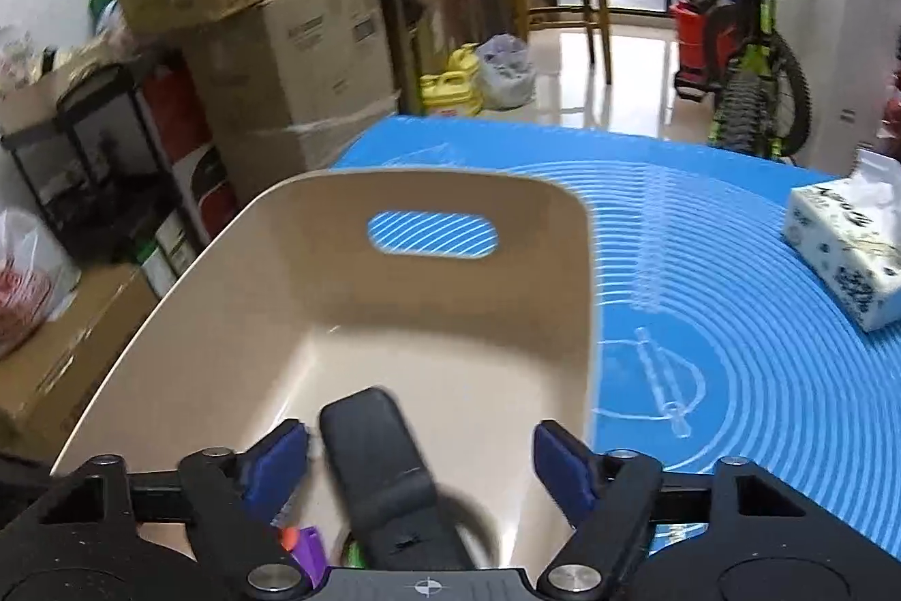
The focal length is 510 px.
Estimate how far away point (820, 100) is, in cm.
101.4
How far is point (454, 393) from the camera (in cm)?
31.8
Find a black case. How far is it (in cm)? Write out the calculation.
Location: (382, 462)
Edge pixels: (346, 512), (430, 472)
Apparent size = sqrt((430 - 346)^2 + (512 - 472)^2) = 93 px
True size: about 4.6 cm
Distance = focal length * true size / apparent size = 510 * 4.6 / 93 = 25.2 cm
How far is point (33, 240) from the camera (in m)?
0.804
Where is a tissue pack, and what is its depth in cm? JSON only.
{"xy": [854, 257], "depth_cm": 28.7}
